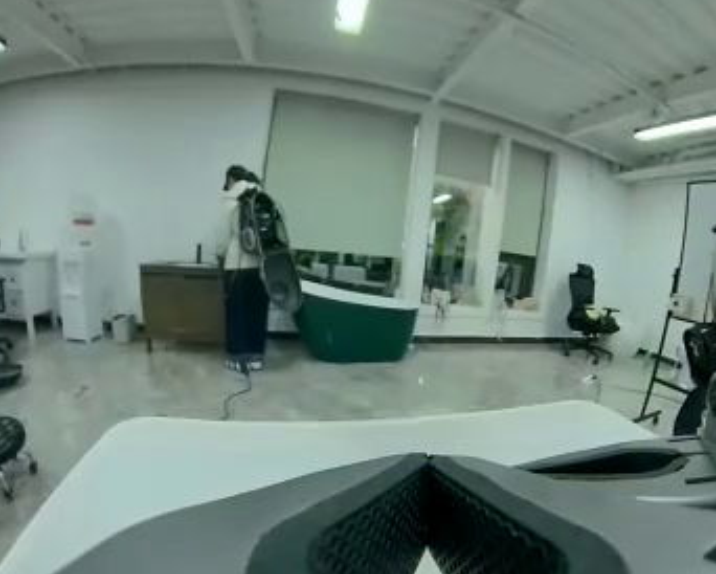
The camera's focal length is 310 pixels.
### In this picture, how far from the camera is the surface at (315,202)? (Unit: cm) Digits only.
334

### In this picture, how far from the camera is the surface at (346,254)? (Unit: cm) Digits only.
349

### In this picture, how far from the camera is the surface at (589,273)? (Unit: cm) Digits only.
343

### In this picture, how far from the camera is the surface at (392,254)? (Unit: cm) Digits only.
356

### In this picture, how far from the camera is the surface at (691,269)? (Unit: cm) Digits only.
128

